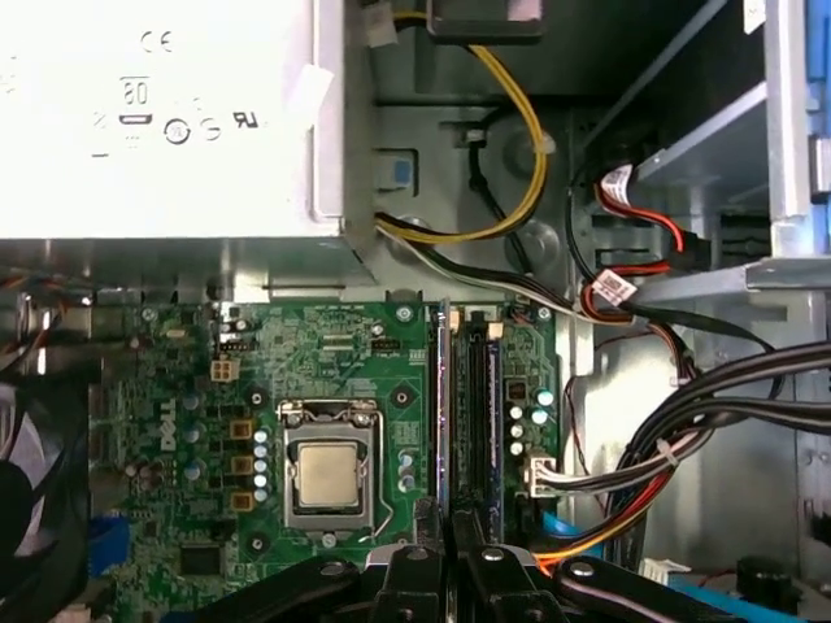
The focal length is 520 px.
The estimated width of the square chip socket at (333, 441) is 0.048 m.
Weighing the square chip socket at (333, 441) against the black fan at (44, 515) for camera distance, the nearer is the black fan.
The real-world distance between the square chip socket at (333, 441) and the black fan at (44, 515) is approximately 0.122 m.
